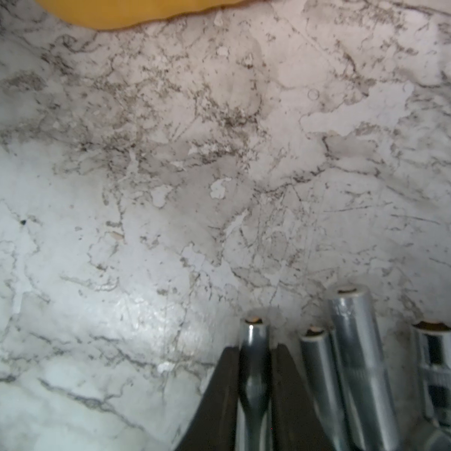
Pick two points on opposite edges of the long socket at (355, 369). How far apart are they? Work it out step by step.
True size ≈ 1.5 cm
Edges: (340, 372), (384, 364)
Size in pixels = √((384 − 340)² + (372 − 364)²) = 45 px
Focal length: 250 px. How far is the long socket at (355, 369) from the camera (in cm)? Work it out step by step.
Depth = focal length × true size ÷ size in pixels = 250 × 1.5 ÷ 45 = 8.3 cm
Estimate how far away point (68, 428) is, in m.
0.101
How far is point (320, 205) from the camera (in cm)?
10.3
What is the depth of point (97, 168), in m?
0.110
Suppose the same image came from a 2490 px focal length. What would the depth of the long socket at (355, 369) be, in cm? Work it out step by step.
Depth = focal length × true size ÷ size in pixels = 2490 × 1.5 ÷ 45 = 83.0 cm
